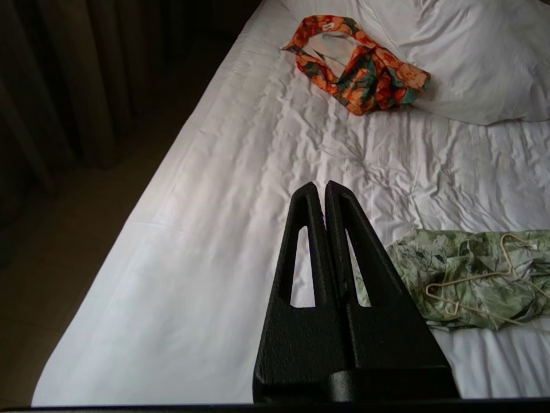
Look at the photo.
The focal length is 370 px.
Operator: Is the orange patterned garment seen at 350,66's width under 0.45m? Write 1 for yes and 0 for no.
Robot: 1
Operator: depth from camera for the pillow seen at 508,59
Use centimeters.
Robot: Roughly 103.7cm from the viewpoint.
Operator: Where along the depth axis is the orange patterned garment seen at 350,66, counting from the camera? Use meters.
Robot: It's 1.038m away.
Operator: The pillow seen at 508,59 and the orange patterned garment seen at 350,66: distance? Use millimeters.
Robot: Somewhere around 453mm.
